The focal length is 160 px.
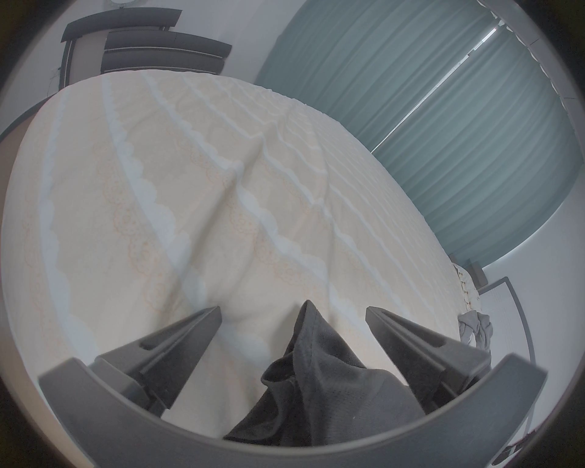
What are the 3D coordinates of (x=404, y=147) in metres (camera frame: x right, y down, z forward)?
(0.972, -0.746, 1.075)

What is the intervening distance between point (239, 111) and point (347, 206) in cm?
23.6

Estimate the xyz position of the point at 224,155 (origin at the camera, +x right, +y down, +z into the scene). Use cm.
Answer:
(-6.6, -7.7, 13.8)

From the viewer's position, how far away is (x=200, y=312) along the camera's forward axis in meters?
0.069

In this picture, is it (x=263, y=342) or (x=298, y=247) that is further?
(x=298, y=247)

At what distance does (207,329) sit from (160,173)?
11.2 centimetres

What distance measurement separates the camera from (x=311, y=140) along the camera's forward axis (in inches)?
12.22

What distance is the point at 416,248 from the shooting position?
0.374 metres

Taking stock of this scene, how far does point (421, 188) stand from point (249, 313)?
1.653 m

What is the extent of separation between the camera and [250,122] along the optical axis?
20.7 cm

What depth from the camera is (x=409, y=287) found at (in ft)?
0.743

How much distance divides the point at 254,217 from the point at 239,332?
0.269ft

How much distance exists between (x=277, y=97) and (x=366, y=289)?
0.570 meters

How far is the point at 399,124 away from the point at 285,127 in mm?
1386

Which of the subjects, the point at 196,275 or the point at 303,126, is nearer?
the point at 196,275

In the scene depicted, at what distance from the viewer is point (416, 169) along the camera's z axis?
1099 millimetres

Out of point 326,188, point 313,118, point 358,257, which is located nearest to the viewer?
point 358,257

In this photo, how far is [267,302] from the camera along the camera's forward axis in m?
0.097

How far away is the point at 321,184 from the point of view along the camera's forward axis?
8.48 inches

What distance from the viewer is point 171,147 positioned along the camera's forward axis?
109 mm

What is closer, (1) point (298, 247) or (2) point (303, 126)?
(1) point (298, 247)

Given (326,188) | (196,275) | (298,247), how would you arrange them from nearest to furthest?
(196,275) < (298,247) < (326,188)

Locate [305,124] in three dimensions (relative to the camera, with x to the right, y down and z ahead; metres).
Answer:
(0.036, -0.295, 0.371)
